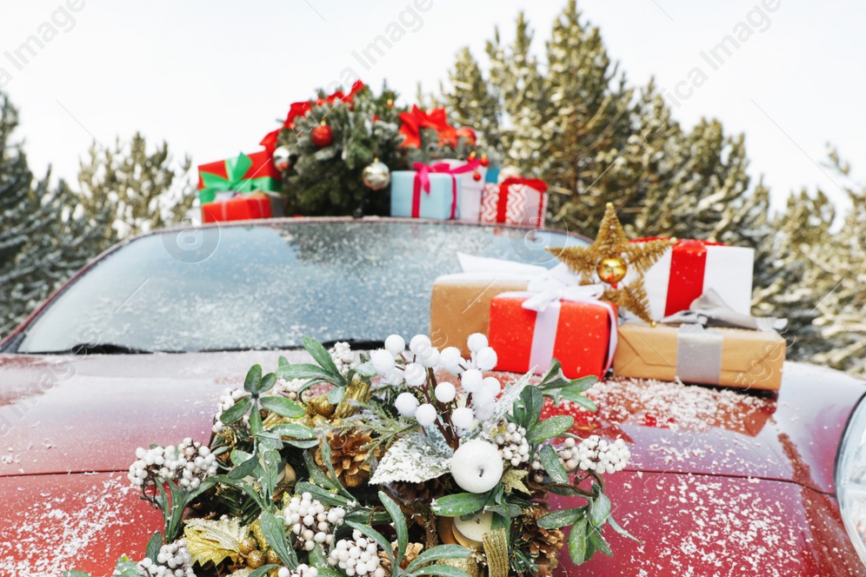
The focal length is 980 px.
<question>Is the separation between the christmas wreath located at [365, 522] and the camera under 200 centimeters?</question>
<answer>yes</answer>
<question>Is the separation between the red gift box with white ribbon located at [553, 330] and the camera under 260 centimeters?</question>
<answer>yes</answer>
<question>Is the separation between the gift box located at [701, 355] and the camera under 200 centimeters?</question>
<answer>yes</answer>
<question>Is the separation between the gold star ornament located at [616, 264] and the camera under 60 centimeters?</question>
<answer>no</answer>
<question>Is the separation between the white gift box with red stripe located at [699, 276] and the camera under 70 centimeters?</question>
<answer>no</answer>
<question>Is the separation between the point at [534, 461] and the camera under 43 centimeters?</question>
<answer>no</answer>
